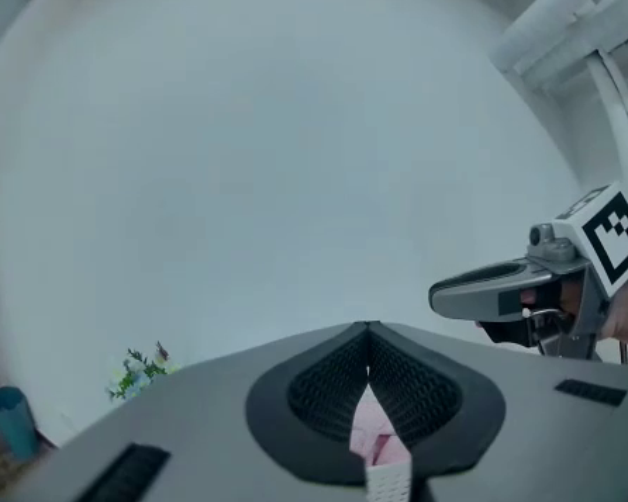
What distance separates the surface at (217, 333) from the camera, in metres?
Estimated at 0.461 m.
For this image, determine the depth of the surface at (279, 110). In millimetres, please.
About 456 mm from the camera.
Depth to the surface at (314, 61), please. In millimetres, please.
Estimated at 455 mm.
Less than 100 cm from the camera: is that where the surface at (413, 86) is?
yes
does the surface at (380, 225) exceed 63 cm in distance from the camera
no
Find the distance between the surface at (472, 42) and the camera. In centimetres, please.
About 45.3 cm.
